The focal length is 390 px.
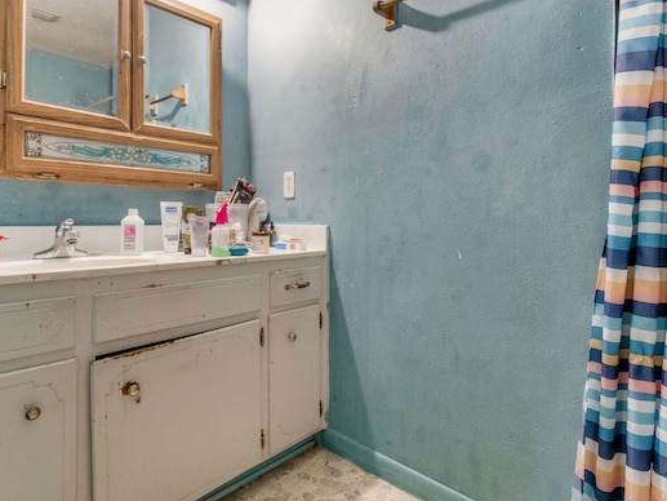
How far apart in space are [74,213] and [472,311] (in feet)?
4.46

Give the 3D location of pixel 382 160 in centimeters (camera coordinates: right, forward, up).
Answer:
(17, 136, 32)

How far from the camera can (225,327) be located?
1221mm

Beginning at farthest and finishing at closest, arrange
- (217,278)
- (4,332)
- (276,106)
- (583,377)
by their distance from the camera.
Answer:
(276,106), (217,278), (583,377), (4,332)

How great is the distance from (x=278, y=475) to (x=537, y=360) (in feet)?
3.22

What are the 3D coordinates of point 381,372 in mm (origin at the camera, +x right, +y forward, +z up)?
(173, 1406, -440)

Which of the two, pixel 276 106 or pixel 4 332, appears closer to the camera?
pixel 4 332

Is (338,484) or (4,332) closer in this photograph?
(4,332)

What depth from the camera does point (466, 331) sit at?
1.18 meters

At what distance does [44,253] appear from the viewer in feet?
3.99

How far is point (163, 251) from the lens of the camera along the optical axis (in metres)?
1.48

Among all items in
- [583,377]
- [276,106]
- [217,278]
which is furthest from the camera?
[276,106]

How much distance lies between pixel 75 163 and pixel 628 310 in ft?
5.40

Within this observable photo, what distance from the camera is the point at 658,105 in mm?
788

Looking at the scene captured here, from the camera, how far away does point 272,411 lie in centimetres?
136

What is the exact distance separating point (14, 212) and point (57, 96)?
0.40 meters

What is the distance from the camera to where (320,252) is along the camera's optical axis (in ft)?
5.03

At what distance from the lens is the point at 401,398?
1350 millimetres

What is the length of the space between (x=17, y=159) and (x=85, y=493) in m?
0.98

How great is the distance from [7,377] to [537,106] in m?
1.41

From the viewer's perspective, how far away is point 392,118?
4.34 feet

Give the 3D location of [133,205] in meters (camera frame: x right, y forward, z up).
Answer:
(-0.77, 1.48, 0.17)
